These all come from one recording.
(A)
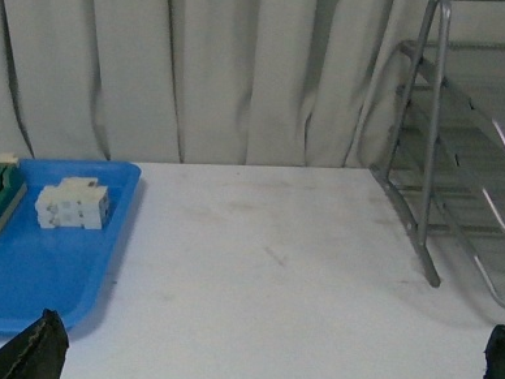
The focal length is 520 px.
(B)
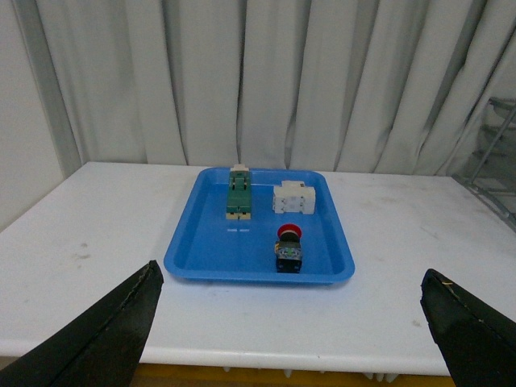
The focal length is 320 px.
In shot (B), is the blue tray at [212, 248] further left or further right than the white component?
left
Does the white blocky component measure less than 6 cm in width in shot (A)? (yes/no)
no
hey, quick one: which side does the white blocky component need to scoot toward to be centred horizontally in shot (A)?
right
